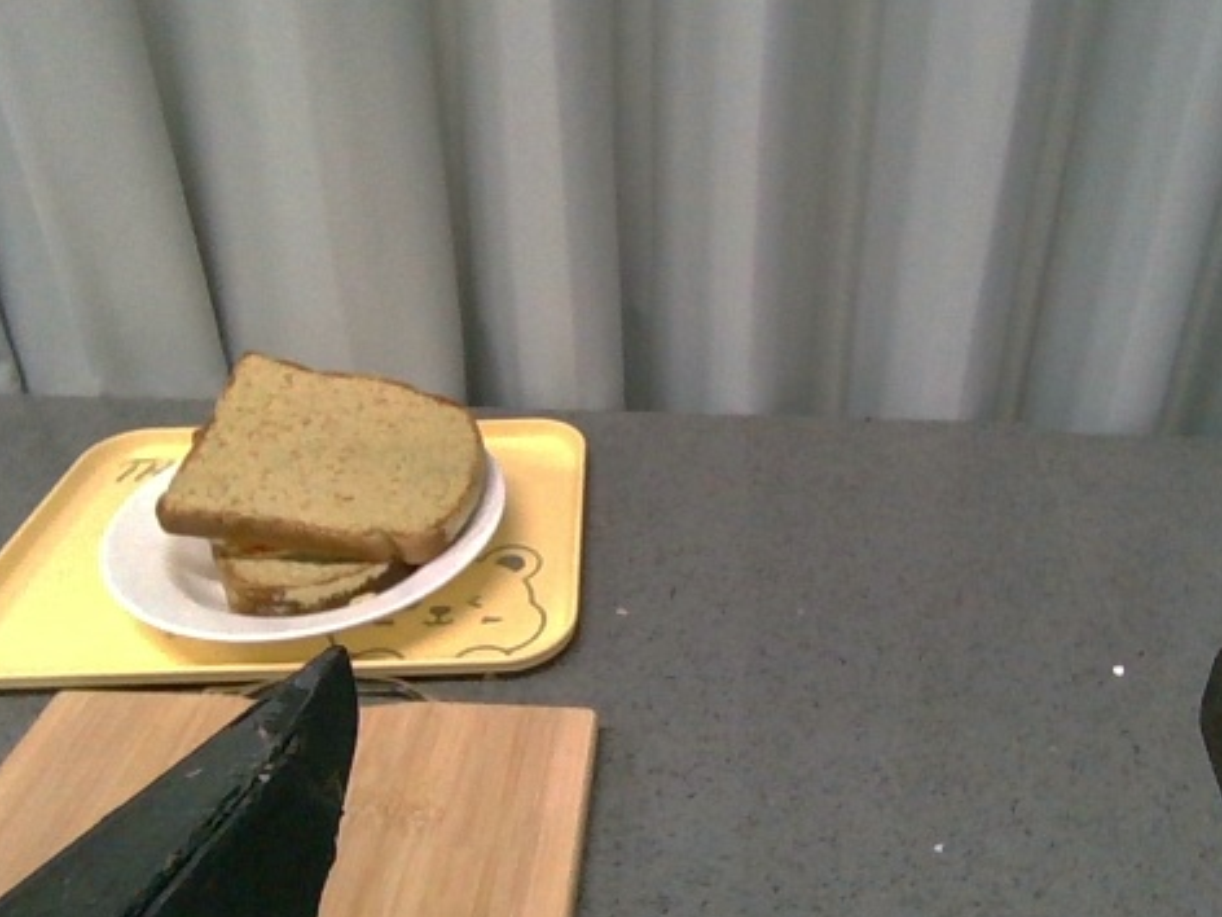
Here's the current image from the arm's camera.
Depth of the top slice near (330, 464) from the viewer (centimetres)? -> Its depth is about 50.9 cm.
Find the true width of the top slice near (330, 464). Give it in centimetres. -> Approximately 13.8 cm.
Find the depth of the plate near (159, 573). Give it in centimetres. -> Around 51.1 cm.
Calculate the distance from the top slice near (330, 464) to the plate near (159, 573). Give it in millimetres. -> It's about 102 mm.
